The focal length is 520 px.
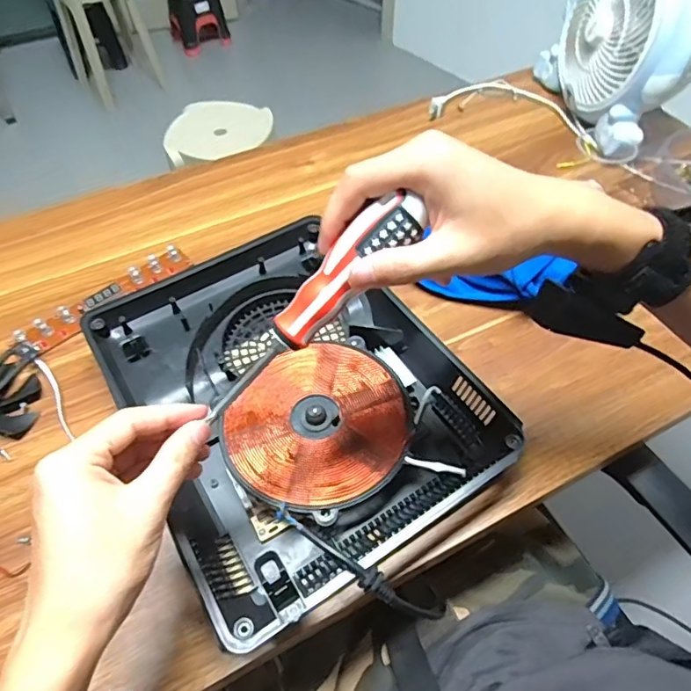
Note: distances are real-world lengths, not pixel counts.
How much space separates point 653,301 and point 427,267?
6.04 inches

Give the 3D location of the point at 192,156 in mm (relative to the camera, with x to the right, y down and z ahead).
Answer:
(-374, -463, 1274)

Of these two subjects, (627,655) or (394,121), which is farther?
(394,121)

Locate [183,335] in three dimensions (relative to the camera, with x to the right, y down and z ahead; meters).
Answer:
(-0.160, -0.010, 0.513)

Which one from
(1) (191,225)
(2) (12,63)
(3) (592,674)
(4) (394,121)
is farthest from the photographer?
(2) (12,63)

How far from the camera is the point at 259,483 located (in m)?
0.402

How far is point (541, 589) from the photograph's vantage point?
526 millimetres

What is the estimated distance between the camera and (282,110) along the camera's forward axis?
2365mm

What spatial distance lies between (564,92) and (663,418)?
547 mm

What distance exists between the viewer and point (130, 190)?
0.713 m

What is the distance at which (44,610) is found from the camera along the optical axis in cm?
24.5

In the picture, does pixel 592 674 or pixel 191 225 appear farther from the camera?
pixel 191 225

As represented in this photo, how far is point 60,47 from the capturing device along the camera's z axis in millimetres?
2282

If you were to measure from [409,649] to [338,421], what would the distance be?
0.231 meters

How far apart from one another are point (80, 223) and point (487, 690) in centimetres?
68.2

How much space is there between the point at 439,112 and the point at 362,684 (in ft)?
2.523

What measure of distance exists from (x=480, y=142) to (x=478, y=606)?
2.113 ft

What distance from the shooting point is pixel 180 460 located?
29.5 centimetres

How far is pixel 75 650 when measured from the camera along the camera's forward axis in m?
0.242

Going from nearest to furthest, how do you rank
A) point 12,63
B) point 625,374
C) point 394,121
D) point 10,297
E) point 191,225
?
point 625,374
point 10,297
point 191,225
point 394,121
point 12,63

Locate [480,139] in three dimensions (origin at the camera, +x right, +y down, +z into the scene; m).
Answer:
(0.209, -0.320, 0.805)

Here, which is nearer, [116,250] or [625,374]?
[625,374]

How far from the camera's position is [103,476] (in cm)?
27.5
